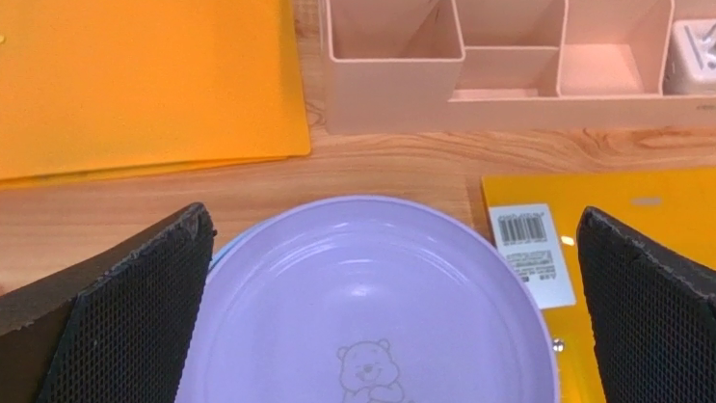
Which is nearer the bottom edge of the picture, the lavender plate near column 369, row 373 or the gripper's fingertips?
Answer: The lavender plate near column 369, row 373.
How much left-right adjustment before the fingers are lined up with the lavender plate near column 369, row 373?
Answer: Left by 1.6 centimeters.
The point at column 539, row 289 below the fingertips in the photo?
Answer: Yes.
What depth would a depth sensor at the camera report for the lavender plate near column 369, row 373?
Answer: About 36.4 centimeters.
